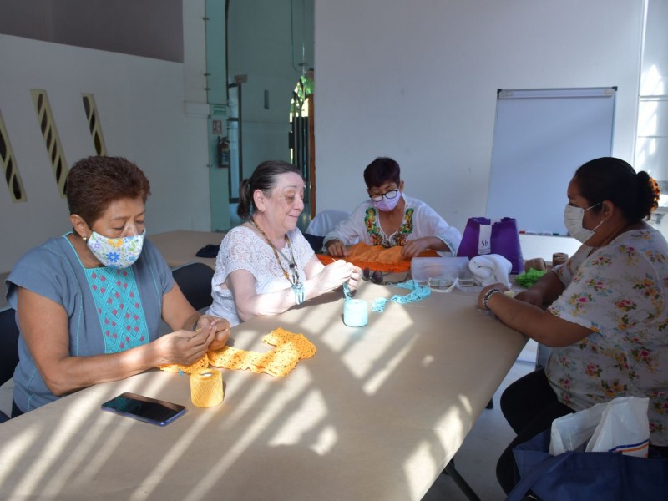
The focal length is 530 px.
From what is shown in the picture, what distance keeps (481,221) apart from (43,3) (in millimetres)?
6823

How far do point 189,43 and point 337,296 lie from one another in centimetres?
596

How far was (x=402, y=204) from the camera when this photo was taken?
360 centimetres

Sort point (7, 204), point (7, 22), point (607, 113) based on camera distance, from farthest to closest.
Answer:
point (7, 22), point (7, 204), point (607, 113)

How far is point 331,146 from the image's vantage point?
17.9 feet

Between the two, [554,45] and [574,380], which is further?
[554,45]

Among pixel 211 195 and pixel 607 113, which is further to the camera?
pixel 211 195

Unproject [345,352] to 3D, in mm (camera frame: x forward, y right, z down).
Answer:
(1671, 36, 324)

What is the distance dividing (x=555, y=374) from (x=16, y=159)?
5.59 metres

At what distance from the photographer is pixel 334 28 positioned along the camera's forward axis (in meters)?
5.23

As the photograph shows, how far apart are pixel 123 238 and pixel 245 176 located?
6.96m

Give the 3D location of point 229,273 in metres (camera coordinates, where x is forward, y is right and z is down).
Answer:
(2.14, -0.43, 0.09)

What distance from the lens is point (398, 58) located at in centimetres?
499

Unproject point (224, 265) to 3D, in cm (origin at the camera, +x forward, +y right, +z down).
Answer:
(224, -47, 7)

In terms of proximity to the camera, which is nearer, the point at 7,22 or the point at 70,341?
the point at 70,341

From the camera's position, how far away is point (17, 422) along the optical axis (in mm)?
1210

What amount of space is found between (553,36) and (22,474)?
4630 millimetres

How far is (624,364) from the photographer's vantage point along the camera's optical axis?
1.76 meters

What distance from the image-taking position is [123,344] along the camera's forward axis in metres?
1.72

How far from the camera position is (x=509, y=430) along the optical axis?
9.52ft

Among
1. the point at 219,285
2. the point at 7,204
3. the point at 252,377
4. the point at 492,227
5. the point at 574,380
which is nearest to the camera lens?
the point at 252,377

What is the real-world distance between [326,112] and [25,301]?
14.2 ft

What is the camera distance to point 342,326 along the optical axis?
6.33ft
